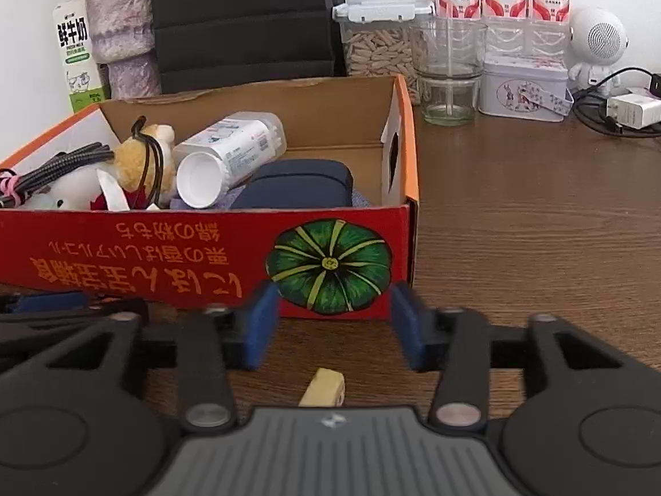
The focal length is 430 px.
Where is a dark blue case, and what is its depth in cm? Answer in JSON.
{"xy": [293, 185], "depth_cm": 25.8}
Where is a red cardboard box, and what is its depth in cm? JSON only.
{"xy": [47, 239], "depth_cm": 21.2}
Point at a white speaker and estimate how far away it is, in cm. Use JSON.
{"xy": [598, 43], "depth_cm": 45.5}
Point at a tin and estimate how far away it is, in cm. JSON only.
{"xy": [523, 87], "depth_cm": 44.3}
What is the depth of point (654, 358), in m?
0.160
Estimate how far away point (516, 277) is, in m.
0.232
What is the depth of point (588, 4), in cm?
48.7
